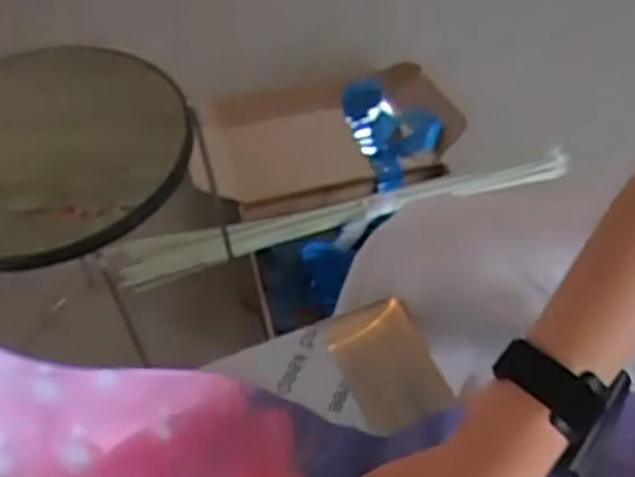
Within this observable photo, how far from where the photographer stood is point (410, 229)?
0.572 metres

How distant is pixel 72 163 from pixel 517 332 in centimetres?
44.0

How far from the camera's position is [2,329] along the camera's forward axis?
109.0 centimetres

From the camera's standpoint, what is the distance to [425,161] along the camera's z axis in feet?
4.197

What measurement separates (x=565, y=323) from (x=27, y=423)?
1.065 feet

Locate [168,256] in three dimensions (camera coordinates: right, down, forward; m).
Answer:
(-0.215, 0.026, 1.125)

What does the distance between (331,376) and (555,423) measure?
0.563 ft

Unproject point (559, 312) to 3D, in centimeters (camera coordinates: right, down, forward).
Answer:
(13.3, 4.0, 42.4)

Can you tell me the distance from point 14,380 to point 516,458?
0.292 meters

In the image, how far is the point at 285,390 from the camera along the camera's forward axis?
0.528 metres

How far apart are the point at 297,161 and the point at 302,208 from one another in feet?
1.485

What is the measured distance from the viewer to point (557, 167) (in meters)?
1.211

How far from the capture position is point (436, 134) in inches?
50.27

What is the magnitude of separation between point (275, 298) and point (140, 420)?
0.672 m

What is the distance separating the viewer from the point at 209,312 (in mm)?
1173

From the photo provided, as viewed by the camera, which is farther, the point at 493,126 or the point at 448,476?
the point at 493,126

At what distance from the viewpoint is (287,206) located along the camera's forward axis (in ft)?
3.996

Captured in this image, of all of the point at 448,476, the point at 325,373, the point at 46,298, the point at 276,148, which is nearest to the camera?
the point at 448,476

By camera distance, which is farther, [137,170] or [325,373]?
[137,170]

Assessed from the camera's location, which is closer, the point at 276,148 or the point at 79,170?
the point at 79,170

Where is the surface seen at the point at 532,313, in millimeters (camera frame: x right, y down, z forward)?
(157, 55, 565)

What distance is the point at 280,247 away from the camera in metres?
1.164

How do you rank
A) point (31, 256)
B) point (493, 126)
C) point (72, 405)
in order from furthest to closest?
1. point (493, 126)
2. point (31, 256)
3. point (72, 405)
